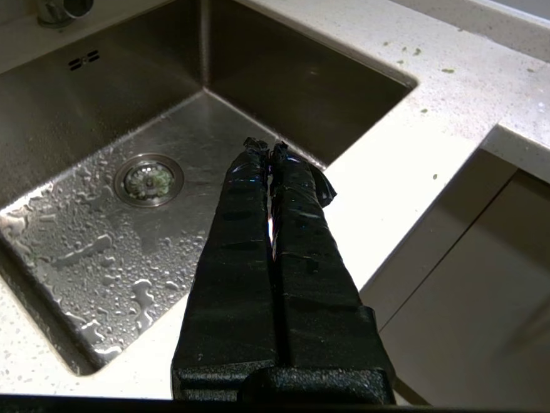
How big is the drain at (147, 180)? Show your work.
Real size ≈ 11.4 cm
Opposite edges: (114, 180), (183, 180)
Size in the image = 183 − 114 = 69 px
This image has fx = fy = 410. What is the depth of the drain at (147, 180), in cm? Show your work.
Depth = focal length × real size ÷ size in the image = 410 × 11.4 ÷ 69 = 67.7 cm
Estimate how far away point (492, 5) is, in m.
0.557
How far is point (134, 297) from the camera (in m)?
0.549
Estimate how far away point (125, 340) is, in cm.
51.1
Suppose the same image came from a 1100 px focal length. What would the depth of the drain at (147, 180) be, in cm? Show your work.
Depth = focal length × real size ÷ size in the image = 1100 × 11.4 ÷ 69 = 181.7 cm
